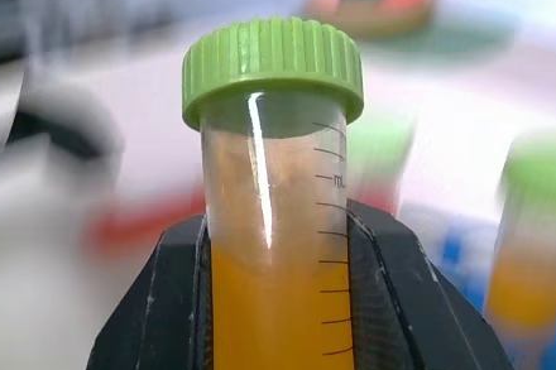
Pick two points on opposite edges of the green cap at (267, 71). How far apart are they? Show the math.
Real size: about 3.2 cm
Endpoints: (182, 76), (361, 67)
Size in pixels = sqrt((361 - 182)^2 + (76 - 67)^2) = 179 px
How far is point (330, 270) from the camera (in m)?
0.083
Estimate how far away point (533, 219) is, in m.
0.160
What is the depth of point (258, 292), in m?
0.081
